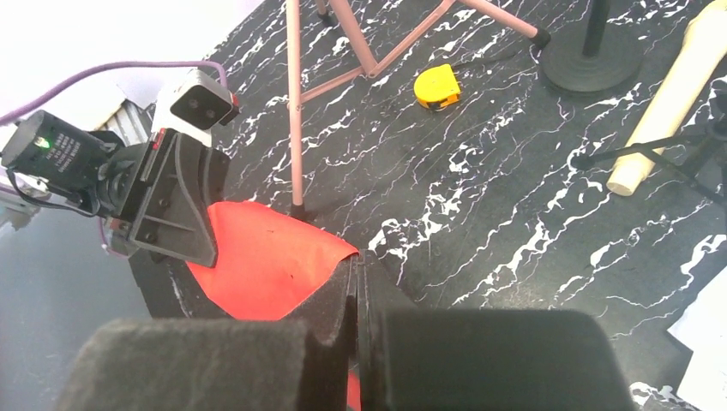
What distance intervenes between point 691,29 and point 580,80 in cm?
11.0

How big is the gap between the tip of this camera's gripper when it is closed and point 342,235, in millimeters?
338

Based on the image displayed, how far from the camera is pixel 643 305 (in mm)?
344

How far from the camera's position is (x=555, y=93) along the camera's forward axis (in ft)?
1.488

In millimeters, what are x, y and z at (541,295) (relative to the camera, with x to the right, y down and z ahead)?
(181, 88, 377)

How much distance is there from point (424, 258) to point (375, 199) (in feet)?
0.341

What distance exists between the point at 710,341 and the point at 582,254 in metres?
0.115

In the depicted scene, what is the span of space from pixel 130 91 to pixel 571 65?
82.2 cm

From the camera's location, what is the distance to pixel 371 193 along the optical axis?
494mm

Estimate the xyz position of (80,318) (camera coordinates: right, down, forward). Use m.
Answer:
(-0.467, 0.179, 0.604)

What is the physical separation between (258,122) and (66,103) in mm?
430

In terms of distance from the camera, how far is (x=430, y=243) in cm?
44.0

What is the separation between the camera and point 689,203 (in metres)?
0.361

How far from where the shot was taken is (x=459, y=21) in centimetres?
55.2

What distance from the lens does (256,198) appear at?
0.564 m

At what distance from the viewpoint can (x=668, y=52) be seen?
16.69 inches

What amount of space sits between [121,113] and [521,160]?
80.7cm

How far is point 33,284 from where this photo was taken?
681mm

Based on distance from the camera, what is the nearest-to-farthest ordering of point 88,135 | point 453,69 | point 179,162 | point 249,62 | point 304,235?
1. point 304,235
2. point 179,162
3. point 88,135
4. point 453,69
5. point 249,62

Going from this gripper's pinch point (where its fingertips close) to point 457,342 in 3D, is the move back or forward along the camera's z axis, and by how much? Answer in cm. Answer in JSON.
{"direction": "back", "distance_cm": 11.7}

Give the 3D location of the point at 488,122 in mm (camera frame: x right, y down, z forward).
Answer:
(158, -110, 473)

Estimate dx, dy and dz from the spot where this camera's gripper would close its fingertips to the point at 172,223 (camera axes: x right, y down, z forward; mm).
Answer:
(-150, -8, 144)

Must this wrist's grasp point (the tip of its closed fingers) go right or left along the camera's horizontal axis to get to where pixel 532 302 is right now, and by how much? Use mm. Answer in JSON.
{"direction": "right", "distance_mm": 174}

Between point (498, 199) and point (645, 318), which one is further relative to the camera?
point (498, 199)

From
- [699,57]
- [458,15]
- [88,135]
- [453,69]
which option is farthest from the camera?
[458,15]

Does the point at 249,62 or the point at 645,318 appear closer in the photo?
the point at 645,318

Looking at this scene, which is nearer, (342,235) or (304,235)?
(304,235)
